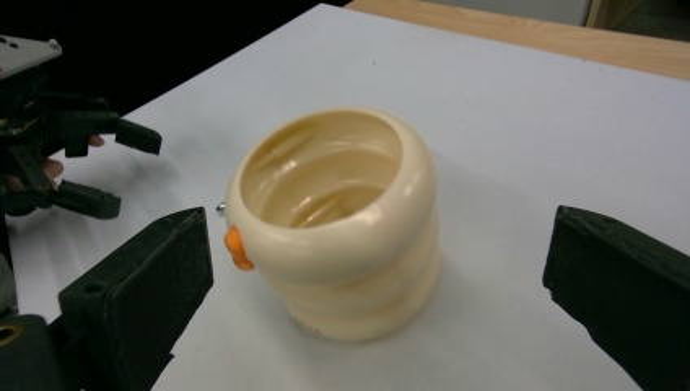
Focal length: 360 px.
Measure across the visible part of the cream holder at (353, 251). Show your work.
Physical size ~ 12.4 cm
Opposite edges: (325, 110), (338, 340)
Size in pixels = sqrt((338 - 325)**2 + (340 - 110)**2) = 230 px
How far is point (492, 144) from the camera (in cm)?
28.4
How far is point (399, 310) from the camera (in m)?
0.182
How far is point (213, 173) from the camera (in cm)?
34.1
